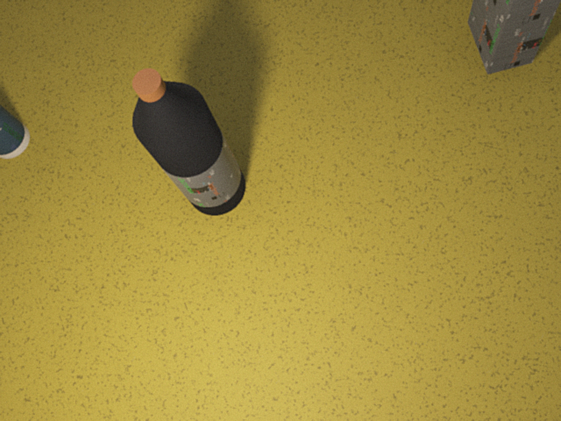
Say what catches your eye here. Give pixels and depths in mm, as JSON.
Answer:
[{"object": "bottle", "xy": [187, 143], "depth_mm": 690}]

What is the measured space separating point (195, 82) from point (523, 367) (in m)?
0.626

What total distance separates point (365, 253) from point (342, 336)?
0.385ft

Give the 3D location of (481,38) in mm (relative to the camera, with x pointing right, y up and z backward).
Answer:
(292, 250, -909)

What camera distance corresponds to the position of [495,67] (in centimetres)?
90.8

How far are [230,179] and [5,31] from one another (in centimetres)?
53.3

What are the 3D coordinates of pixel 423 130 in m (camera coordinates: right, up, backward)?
(0.208, 0.117, -0.911)

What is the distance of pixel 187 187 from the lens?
2.630ft

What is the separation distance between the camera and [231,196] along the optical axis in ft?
2.865

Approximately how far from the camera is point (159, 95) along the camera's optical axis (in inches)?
25.17

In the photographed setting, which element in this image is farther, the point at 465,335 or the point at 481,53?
the point at 481,53

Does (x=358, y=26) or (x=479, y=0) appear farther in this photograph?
(x=358, y=26)

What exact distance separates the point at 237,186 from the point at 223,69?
0.222 metres

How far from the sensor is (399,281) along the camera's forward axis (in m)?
0.847

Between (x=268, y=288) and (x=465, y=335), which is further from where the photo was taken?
(x=268, y=288)

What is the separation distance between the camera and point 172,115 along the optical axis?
664 millimetres

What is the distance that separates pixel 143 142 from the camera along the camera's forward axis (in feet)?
2.288

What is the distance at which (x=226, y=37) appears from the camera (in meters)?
1.005
